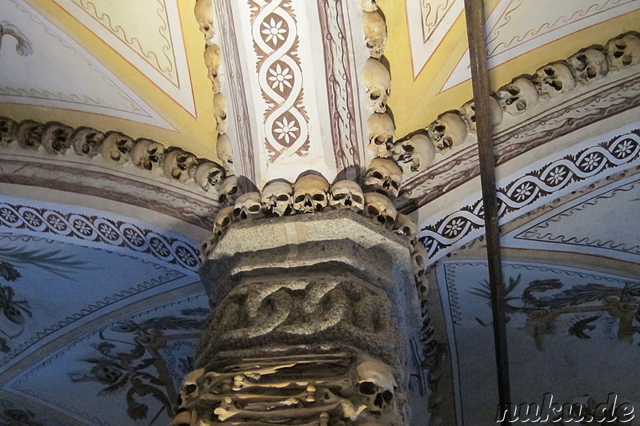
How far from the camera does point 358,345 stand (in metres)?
2.61

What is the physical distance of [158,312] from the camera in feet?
14.5

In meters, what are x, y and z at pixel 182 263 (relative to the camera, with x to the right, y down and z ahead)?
(-0.62, 0.23, 3.93)

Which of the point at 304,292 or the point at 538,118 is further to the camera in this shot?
the point at 538,118

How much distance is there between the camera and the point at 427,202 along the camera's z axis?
352 centimetres

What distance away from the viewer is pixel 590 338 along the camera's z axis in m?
4.48

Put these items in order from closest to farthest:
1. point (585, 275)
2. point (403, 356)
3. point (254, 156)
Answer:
point (403, 356) → point (254, 156) → point (585, 275)

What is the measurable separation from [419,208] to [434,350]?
113 cm

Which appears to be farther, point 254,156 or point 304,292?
point 254,156

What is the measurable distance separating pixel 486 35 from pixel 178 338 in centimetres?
228

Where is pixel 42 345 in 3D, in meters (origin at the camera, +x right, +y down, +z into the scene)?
(-1.49, 0.71, 4.67)

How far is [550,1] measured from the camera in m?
3.39

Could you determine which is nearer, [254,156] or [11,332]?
[254,156]

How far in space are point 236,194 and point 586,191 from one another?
1484 mm

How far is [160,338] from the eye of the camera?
461 cm

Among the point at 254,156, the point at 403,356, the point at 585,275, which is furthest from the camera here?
the point at 585,275

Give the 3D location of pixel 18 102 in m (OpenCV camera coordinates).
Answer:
(-1.34, -0.49, 3.86)

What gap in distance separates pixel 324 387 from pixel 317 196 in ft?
2.95

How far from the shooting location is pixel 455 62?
137 inches

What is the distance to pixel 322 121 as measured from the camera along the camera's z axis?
3291 millimetres

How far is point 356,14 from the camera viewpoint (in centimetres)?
321

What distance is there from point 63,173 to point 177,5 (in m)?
0.92

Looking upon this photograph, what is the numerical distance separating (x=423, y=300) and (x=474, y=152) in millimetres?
632
